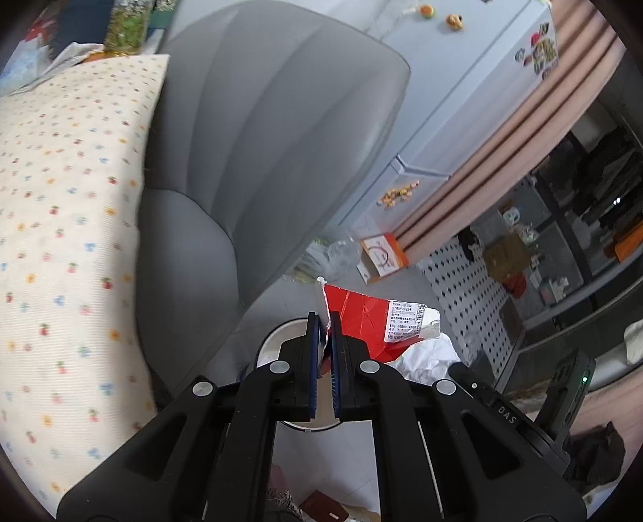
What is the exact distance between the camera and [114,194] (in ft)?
0.436

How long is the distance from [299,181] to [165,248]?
11.86 inches

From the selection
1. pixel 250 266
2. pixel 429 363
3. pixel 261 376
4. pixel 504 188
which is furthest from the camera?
pixel 504 188

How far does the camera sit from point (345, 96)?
0.921ft

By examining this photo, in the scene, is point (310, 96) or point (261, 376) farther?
point (310, 96)

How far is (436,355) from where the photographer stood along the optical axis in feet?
0.657

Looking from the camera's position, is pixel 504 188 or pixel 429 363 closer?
pixel 429 363

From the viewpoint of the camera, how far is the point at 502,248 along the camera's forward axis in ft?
6.605

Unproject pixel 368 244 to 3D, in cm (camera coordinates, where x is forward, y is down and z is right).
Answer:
(120.4, -6.4, 23.2)

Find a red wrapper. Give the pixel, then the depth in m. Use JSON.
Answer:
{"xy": [361, 317], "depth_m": 0.135}

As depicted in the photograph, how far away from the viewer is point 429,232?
1192 mm

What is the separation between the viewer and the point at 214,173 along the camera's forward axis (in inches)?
17.56

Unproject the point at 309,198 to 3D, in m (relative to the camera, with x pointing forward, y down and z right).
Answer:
(0.309, -0.074, -0.016)

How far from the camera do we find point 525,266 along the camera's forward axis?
1858 millimetres

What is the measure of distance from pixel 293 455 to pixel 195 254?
0.763m

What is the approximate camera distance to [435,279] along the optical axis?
1516 millimetres

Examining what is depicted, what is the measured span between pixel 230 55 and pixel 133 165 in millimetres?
316

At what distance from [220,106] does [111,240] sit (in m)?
0.361
